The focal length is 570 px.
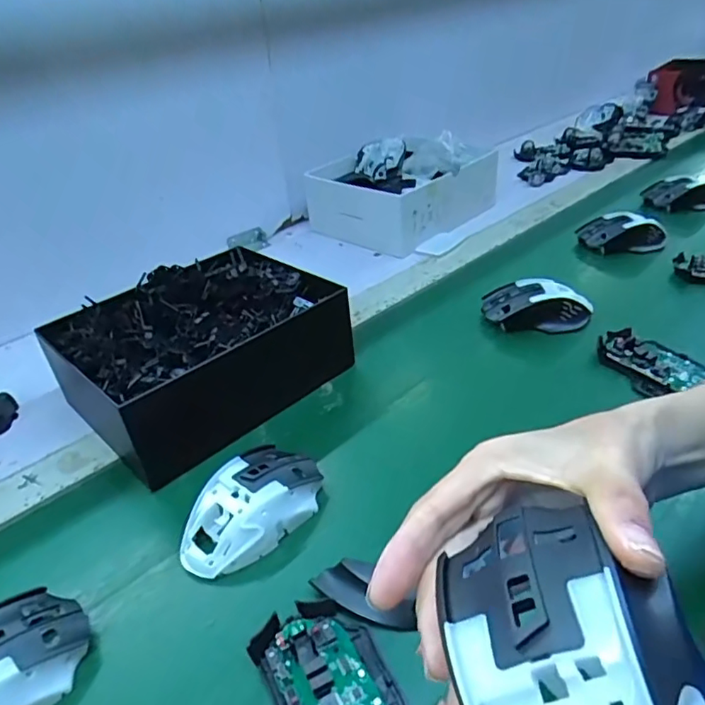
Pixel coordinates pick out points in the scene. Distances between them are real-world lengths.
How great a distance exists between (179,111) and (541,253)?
0.55m

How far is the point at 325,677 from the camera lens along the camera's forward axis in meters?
0.31

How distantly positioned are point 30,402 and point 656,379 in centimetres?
59.7

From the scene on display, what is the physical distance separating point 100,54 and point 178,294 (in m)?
0.44

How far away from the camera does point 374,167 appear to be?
90.2 cm

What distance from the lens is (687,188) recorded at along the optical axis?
794mm

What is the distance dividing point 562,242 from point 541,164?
306 millimetres

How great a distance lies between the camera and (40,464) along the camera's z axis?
494mm

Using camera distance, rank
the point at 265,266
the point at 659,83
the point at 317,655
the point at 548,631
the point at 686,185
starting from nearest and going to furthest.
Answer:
the point at 548,631
the point at 317,655
the point at 265,266
the point at 686,185
the point at 659,83

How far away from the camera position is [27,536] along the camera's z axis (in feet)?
1.42

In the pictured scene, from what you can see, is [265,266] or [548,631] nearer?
[548,631]

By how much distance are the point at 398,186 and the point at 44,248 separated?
55.1 cm

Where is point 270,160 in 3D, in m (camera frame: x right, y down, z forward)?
(-0.128, -0.298, 0.877)

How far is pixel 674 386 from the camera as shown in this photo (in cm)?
49.1

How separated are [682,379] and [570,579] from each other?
0.40 meters

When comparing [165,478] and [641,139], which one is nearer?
[165,478]

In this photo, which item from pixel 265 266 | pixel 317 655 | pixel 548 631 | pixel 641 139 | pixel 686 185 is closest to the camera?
pixel 548 631

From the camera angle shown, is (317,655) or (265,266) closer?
(317,655)

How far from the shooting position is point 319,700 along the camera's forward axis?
303 mm

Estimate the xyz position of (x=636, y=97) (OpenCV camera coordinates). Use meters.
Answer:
(0.594, -0.533, 1.182)

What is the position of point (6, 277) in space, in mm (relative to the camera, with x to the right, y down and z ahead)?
(-528, -114, 862)

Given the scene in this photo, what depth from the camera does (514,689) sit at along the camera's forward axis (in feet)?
0.50

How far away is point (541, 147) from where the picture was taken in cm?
111.9
